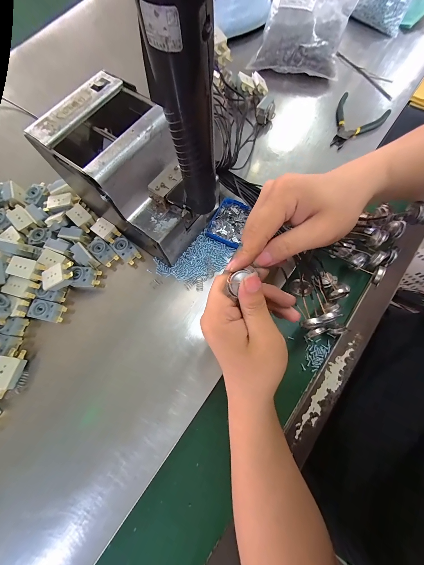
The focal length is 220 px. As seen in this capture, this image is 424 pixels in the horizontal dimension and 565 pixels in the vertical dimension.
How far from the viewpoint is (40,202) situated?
37.4 cm

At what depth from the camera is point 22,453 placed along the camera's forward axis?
29.3 centimetres

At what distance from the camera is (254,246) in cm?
18.6

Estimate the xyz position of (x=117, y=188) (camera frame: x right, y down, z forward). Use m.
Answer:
(-0.103, -0.102, 0.241)

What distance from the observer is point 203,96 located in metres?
0.147

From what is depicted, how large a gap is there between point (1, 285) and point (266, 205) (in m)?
0.370

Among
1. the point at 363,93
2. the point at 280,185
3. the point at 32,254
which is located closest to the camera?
the point at 280,185

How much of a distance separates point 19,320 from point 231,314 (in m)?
0.315

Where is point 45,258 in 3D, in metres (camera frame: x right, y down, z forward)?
(-0.247, -0.036, 0.331)

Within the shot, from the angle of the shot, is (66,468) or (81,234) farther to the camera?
(81,234)

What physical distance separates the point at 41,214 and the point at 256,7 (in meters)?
0.631

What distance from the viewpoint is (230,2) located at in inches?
18.57

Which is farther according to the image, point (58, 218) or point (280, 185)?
point (58, 218)

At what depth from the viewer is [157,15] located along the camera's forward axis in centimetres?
10.7

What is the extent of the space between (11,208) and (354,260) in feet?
1.790

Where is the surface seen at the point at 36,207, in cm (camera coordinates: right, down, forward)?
(-28.4, -12.1, 36.1)

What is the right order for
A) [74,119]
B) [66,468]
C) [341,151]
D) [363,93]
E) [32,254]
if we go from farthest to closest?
1. [363,93]
2. [341,151]
3. [32,254]
4. [66,468]
5. [74,119]

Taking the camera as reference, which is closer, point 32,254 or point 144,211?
point 144,211

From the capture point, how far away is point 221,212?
0.353 metres

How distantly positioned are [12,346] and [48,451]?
0.483 feet

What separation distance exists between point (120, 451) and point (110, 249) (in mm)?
267

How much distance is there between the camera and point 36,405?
304mm

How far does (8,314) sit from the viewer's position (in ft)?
0.993
